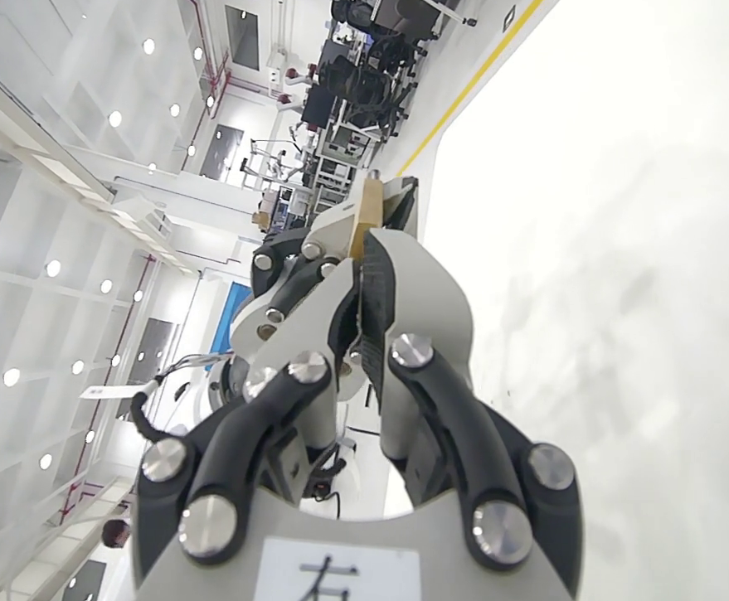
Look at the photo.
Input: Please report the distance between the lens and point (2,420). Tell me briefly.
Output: Measured from the camera, point (2,420) is 3.47 m away.
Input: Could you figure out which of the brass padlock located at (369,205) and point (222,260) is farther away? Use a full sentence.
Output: Of the brass padlock located at (369,205) and point (222,260), the one with the larger depth is point (222,260).
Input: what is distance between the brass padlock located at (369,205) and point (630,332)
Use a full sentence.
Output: The real-world distance between the brass padlock located at (369,205) and point (630,332) is approximately 0.15 m.
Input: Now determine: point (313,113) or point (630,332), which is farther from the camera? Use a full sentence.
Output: Depth comparison of point (313,113) and point (630,332): the farther is point (313,113).
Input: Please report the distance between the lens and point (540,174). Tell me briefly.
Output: The distance from the camera to point (540,174) is 0.29 m.
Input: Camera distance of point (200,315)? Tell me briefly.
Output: Looking through the camera, point (200,315) is about 5.34 m away.
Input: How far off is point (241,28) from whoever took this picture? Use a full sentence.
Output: The distance between the camera and point (241,28) comes out to 4.89 m.
